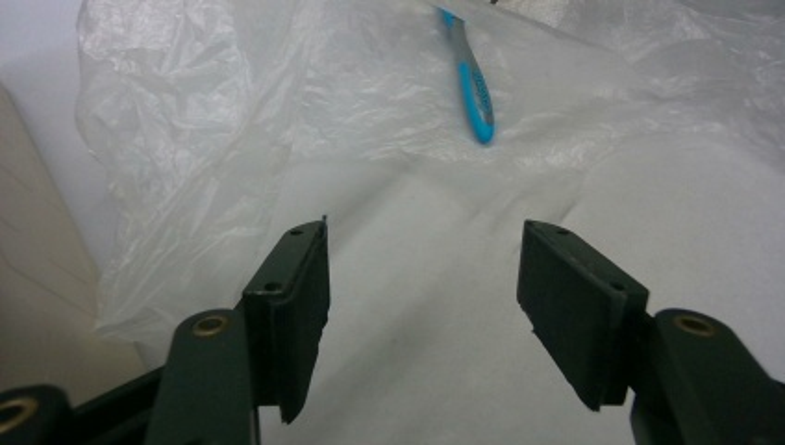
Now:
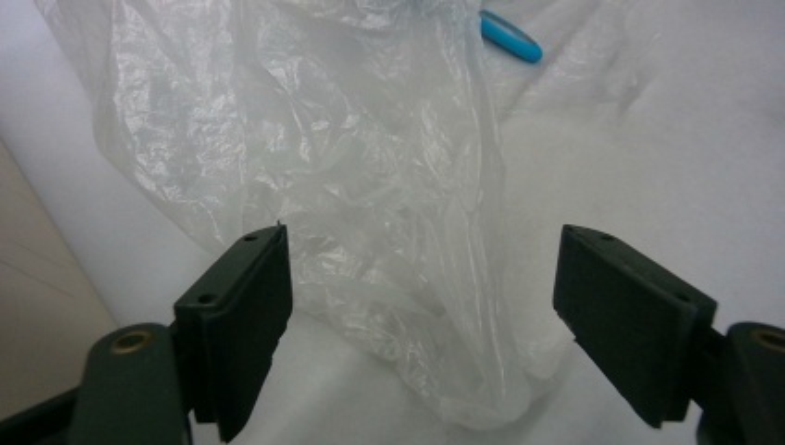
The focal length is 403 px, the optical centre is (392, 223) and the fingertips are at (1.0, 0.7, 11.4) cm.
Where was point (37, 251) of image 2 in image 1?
[65, 265]
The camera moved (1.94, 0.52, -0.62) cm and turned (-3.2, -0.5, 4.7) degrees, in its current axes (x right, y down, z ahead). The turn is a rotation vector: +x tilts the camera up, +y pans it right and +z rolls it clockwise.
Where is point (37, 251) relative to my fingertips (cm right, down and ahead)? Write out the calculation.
Match in image 1: (65, 265)
Lens distortion: small
Corrected for the turn = (65, 265) rotated by (3.2, 0.5, -4.7) degrees = (76, 268)
Shift in x = 76 − 37 = 39 px
Pixels from centre = 76 − 392 = -316 px
Depth = (focal length × move right − pixels from centre × move ahead) / shift = (403 × 1.94 − (-316) × (-0.62)) / 39 = (781.82 − 195.92) / 39 = 585.9 / 39 = 15.0 cm
Right of the camera = (x − centre x) × depth / focal length = (37 − 392) × 15.0 / 403 = -13.2 cm
Down from the camera = (y − centre y) × depth / focal length = (251 − 223) × 15.0 / 403 = 1.0 cm
Offset = (right, down, depth) − fingertips = (-13.2, 1.0, 15.0) − (1.0, 0.7, 11.4) = (-14.2, 0.3, 3.6) cm
If I closed now, would that point be between the fingertips? no
